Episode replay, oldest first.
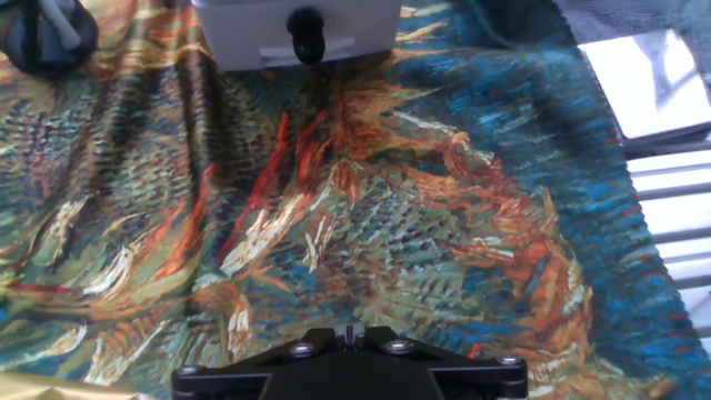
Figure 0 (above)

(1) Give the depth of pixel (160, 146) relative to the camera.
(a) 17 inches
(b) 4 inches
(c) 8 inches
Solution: a
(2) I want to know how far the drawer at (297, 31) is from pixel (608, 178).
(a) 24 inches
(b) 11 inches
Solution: b
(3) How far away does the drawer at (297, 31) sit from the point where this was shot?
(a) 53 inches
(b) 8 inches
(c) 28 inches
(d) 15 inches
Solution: d
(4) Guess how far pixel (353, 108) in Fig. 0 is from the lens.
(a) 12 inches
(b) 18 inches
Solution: b
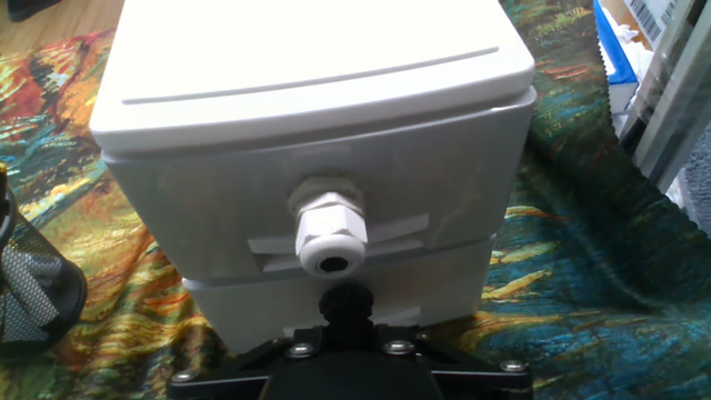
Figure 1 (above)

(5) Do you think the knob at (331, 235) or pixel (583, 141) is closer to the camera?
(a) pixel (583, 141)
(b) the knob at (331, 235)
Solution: b
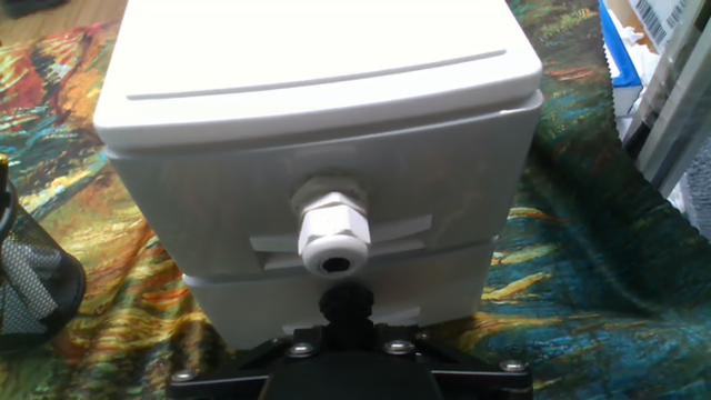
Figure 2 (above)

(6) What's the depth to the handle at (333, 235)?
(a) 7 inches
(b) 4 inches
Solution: a
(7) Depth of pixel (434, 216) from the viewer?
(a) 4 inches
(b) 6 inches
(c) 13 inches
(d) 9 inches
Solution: d
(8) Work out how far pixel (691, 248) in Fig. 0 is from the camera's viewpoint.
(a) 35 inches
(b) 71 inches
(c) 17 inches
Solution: c
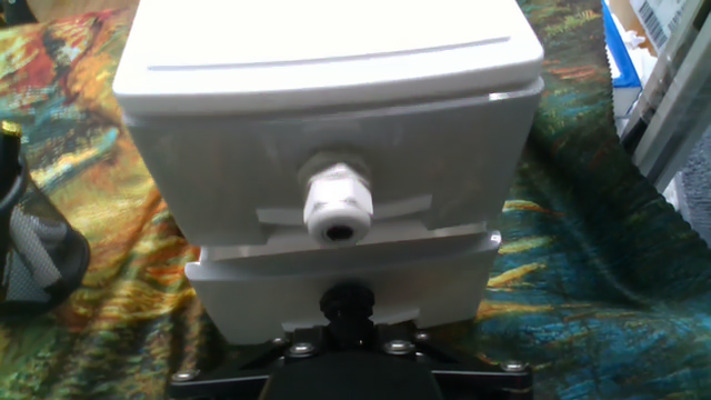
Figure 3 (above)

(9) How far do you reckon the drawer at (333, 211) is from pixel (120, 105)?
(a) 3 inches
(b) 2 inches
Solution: a
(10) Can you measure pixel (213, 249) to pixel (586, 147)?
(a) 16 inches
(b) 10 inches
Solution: b
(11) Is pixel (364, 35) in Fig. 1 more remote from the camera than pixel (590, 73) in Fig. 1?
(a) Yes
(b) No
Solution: b
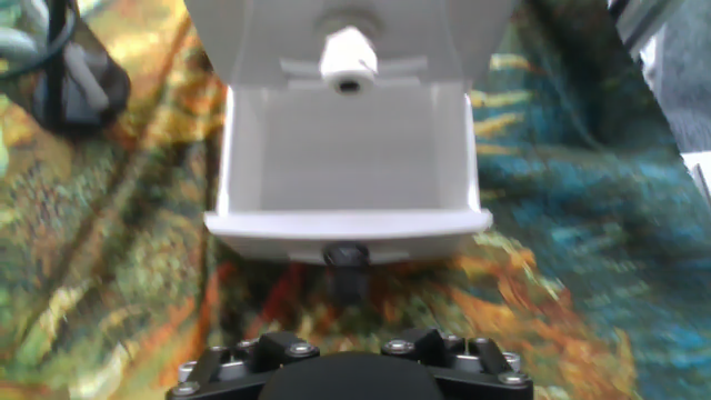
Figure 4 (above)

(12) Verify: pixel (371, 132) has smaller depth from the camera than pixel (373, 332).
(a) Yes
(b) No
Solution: b
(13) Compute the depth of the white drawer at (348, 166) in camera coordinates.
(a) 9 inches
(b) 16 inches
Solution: b
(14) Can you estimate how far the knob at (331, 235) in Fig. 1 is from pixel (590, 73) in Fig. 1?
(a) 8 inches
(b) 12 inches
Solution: b
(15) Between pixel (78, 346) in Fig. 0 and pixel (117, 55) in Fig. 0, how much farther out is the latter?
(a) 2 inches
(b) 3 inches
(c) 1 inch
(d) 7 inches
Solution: b
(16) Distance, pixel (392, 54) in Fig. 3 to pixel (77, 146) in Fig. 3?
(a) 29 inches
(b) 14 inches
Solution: b
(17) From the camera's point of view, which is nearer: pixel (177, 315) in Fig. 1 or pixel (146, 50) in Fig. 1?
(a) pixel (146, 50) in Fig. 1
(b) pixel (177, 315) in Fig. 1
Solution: a
